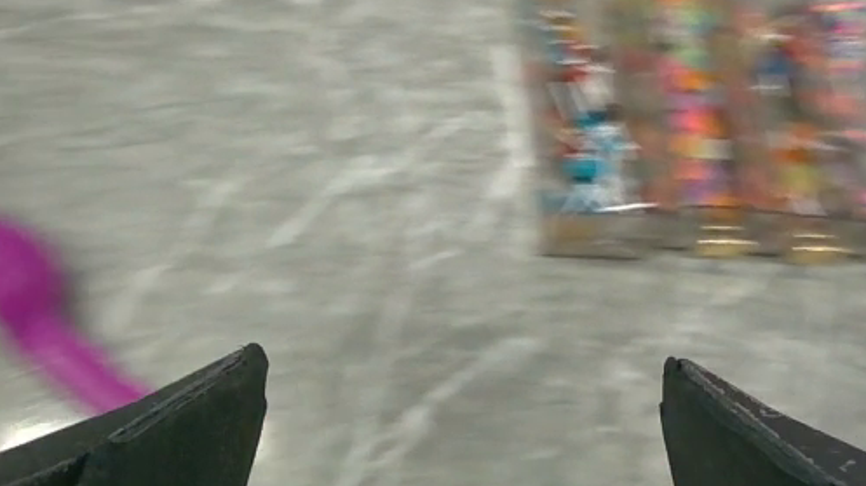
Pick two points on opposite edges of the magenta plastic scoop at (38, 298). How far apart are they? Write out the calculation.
True size ≈ 3.7 cm
Edge pixels: (7, 332), (64, 271)
Size in the image = √((64 - 7)² + (332 - 271)²) = 83 px
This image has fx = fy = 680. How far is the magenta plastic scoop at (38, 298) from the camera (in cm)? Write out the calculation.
Distance from the camera = focal length · true size / size in the image = 680 · 3.7 / 83 = 30.3 cm
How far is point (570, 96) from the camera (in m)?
0.494
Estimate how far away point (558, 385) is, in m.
0.421
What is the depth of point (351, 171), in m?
0.427
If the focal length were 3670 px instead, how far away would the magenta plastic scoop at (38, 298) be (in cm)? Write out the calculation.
Distance from the camera = focal length · true size / size in the image = 3670 · 3.7 / 83 = 163.6 cm
